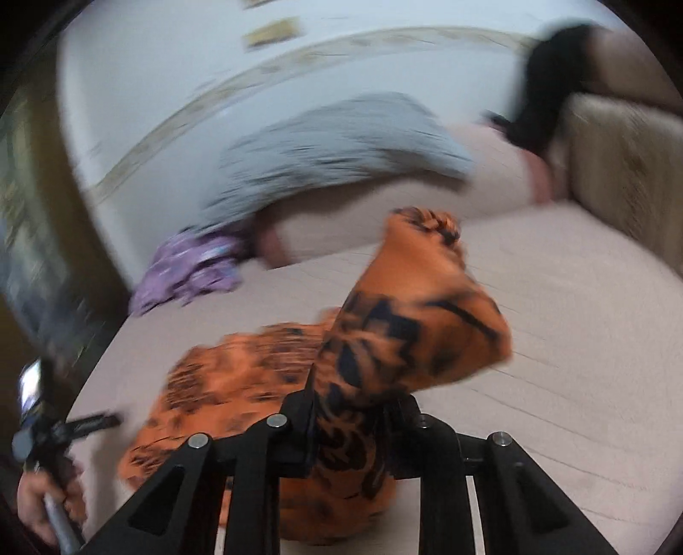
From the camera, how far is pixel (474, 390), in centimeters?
Maybe 21.6 centimeters.
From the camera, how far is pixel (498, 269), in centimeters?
Maybe 35.1 centimeters.
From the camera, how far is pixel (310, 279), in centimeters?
Maybe 49.1 centimeters.
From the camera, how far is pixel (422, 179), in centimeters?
Maybe 50.8 centimeters.
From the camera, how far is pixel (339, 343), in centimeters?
Maybe 8.0 centimeters.
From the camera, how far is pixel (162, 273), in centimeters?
Maybe 60.6 centimeters.
